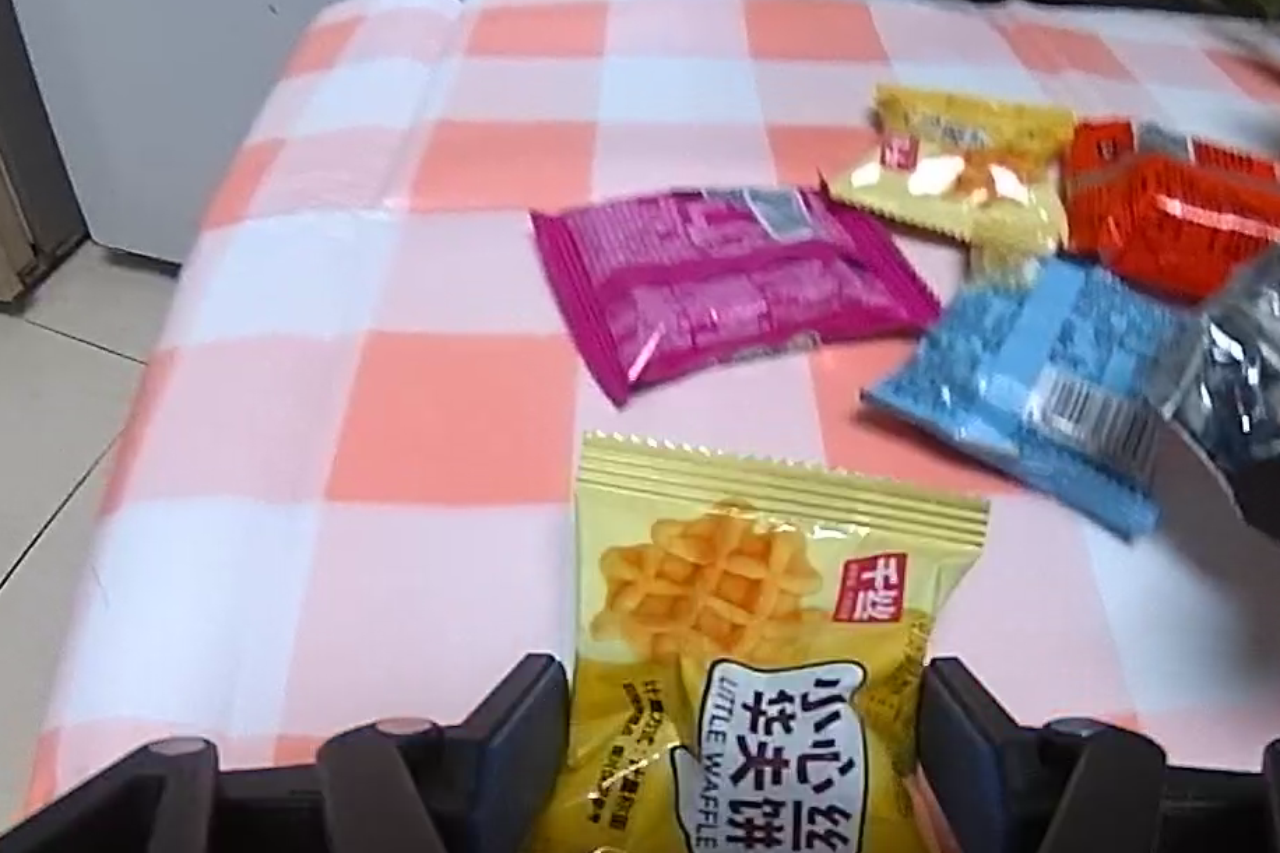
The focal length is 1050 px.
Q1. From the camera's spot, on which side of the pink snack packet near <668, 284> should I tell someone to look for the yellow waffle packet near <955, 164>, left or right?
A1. right

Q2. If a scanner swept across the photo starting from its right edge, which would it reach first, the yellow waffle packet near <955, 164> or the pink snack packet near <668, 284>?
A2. the yellow waffle packet

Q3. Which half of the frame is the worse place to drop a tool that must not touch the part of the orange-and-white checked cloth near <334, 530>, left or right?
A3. left

